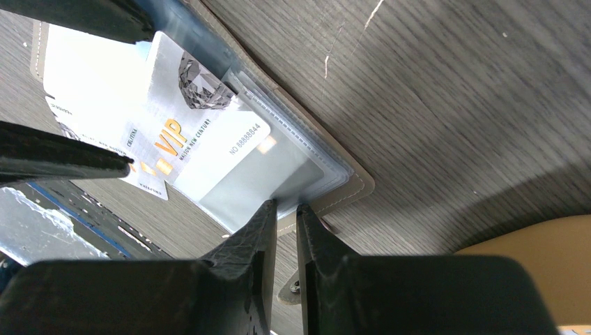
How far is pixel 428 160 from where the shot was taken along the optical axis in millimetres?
111

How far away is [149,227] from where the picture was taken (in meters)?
0.253

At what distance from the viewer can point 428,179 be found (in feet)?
0.380

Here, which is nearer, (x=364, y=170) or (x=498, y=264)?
(x=498, y=264)

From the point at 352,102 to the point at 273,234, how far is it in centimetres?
6.2

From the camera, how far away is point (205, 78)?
11.7 cm

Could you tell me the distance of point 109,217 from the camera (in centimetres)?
27.6

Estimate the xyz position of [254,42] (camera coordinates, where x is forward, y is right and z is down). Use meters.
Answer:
(0.109, -0.014, -0.047)

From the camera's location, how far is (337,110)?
113 mm

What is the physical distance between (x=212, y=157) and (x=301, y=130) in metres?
0.050

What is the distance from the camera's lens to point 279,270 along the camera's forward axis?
0.685ft

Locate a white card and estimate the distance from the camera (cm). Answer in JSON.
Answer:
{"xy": [188, 132], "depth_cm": 13.8}

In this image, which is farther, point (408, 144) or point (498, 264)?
point (408, 144)

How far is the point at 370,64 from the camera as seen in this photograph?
0.319 feet

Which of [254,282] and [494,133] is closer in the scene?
[254,282]

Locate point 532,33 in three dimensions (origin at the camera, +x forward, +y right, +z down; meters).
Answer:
(0.076, 0.062, -0.035)

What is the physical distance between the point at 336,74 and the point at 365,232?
0.081m
